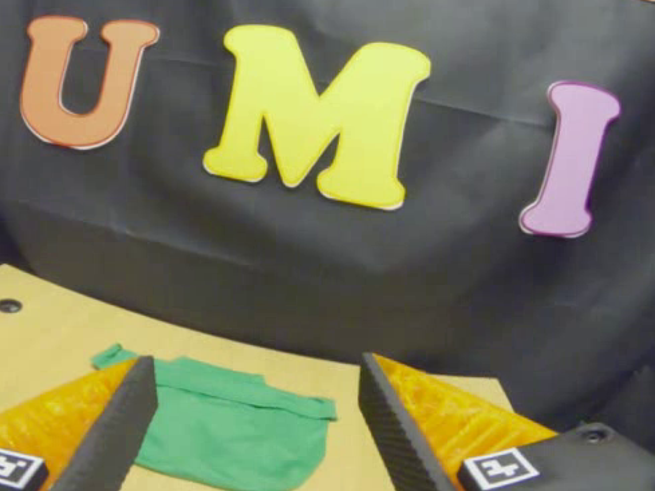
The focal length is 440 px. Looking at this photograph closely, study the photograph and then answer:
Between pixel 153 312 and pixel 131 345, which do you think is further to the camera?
pixel 153 312

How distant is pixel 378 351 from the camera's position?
820 millimetres

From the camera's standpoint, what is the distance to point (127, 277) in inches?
31.13

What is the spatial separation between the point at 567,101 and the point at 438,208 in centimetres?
33.0

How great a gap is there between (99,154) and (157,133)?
134 mm

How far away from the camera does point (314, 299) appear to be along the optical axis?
779 millimetres

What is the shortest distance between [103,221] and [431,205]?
610 mm

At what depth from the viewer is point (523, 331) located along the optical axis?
0.78m

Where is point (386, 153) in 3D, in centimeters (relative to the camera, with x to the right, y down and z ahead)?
(10.2, -17.2, 70.2)

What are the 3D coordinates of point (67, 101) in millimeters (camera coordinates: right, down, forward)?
(-517, -317, 699)

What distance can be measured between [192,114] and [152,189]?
0.575ft

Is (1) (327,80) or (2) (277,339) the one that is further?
(2) (277,339)

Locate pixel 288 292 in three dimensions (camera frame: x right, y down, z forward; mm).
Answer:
(-68, 98, 778)

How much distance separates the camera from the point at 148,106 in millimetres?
703

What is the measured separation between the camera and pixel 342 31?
672mm

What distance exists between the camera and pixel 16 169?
2.401ft

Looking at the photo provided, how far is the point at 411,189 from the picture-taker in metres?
0.71

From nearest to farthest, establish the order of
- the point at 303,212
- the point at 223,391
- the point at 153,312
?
the point at 223,391 → the point at 303,212 → the point at 153,312

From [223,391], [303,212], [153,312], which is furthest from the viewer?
[153,312]

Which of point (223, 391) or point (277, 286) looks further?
point (277, 286)

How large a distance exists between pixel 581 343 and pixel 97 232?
102.1 centimetres

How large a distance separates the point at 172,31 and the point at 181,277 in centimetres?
53.7

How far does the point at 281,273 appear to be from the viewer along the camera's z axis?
765 mm
